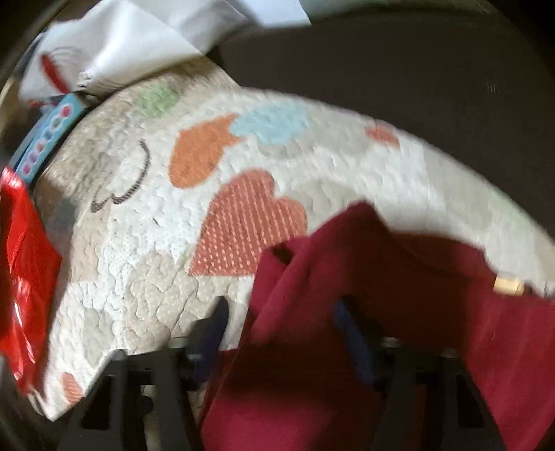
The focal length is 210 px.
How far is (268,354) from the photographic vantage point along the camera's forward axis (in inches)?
4.05

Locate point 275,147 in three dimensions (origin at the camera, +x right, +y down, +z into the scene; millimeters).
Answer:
(-3, -92, 186)

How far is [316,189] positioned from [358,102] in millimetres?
154

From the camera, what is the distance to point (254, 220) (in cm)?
16.2

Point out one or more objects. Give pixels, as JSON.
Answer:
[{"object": "plastic bag", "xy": [21, 264]}, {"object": "paper bag", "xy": [114, 45]}, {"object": "box", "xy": [45, 139]}]

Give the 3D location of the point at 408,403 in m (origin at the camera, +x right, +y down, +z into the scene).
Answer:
(0.039, 0.047, 0.042)

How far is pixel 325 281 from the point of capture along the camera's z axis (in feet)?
0.364

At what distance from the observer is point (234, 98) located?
24.6 centimetres

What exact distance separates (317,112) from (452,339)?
252 mm

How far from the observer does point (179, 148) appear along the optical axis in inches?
8.32

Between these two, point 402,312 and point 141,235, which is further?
point 141,235

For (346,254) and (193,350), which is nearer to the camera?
(193,350)

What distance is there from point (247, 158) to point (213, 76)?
0.856 feet

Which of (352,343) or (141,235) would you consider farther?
(141,235)

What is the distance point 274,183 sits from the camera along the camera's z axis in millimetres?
171

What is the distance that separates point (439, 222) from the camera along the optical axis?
0.134 metres

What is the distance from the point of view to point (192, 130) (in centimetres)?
22.1
